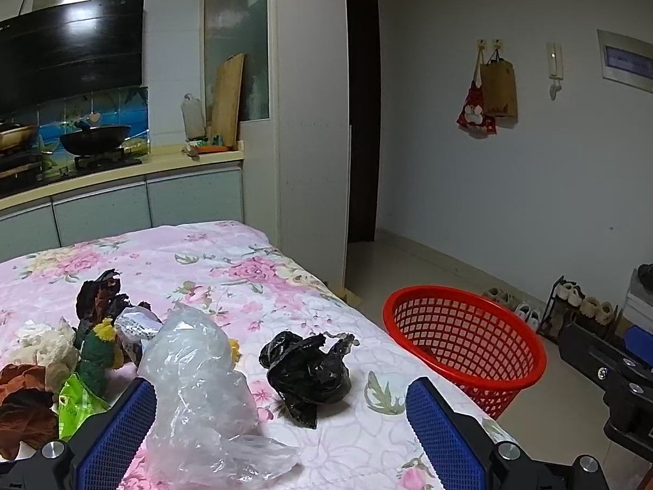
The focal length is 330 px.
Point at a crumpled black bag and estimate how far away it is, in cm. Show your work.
Pixel: (306, 372)
Opposite edges: (306, 427), (309, 336)
Apparent span = √((309 − 306)² + (427 − 336)²) = 91 px
Actual span ≈ 6.1 cm
Distance from the camera = focal length × actual span ÷ apparent span = 330 × 6.1 ÷ 91 = 22.1 cm
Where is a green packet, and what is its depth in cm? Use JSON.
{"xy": [76, 404], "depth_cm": 16.8}
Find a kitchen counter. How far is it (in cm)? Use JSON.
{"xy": [65, 190], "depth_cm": 93.5}
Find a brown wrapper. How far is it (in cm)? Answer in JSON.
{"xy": [12, 409], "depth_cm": 13.8}
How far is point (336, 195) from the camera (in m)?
1.180
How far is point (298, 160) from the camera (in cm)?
104.4
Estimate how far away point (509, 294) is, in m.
1.563
